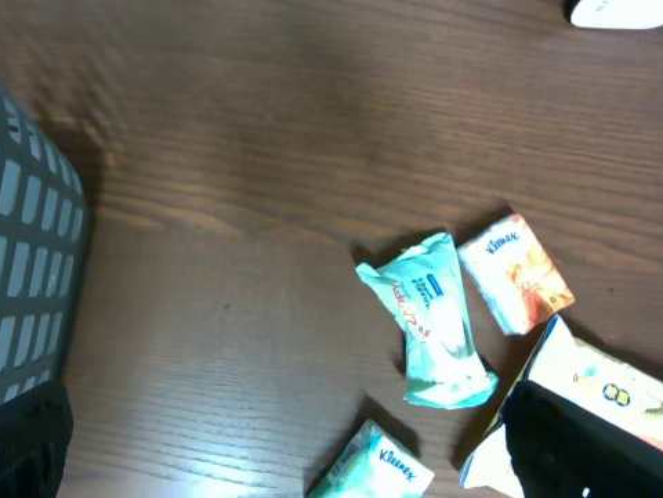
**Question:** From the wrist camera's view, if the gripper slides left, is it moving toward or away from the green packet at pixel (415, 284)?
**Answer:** Away from

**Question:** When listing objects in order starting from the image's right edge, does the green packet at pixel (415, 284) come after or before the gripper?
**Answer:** Before

